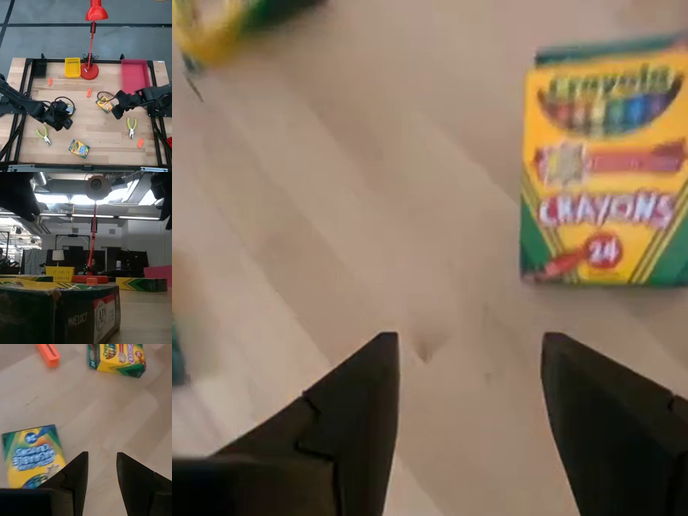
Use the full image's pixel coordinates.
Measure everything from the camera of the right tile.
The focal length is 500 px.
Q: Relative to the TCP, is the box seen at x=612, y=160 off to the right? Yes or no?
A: yes
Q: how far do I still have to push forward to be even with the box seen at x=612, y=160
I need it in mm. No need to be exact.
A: approx. 116 millimetres
